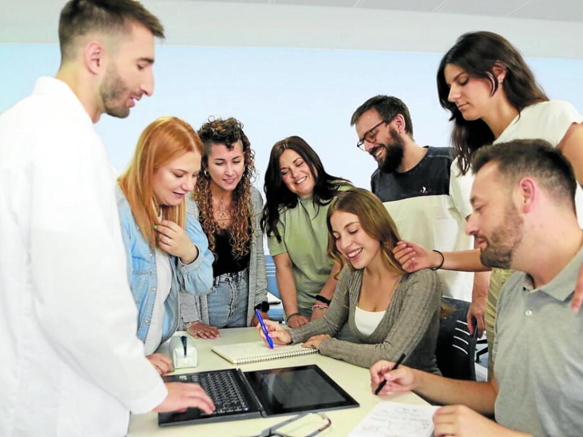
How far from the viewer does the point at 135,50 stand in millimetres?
1122

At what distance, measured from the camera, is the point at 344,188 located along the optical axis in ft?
7.49

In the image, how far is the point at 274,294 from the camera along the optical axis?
12.2 feet

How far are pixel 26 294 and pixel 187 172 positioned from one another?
27.4 inches

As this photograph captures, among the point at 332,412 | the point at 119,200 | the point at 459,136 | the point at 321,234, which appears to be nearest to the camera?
the point at 332,412

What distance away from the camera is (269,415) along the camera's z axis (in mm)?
1144

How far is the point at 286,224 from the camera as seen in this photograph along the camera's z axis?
89.5 inches

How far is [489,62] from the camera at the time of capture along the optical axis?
1.53 metres

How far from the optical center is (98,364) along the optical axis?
0.95m

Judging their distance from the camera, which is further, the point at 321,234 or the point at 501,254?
the point at 321,234

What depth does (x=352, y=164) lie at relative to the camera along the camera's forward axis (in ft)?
15.2

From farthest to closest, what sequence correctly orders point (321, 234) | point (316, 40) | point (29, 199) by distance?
point (316, 40) → point (321, 234) → point (29, 199)

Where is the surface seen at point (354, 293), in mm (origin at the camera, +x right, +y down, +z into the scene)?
(227, 268, 1809)

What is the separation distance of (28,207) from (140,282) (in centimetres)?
59

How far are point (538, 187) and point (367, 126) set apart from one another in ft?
4.64

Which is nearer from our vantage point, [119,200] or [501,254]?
[501,254]

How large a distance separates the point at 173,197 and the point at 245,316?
78 cm

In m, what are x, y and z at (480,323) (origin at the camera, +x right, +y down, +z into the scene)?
(0.71, 0.40, 1.90)

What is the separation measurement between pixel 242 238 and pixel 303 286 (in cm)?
37

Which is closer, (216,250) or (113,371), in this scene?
(113,371)

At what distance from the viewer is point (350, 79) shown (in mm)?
4579

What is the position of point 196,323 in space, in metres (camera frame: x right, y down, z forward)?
(-0.38, 0.42, 2.03)

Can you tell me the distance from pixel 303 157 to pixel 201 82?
2.41 m
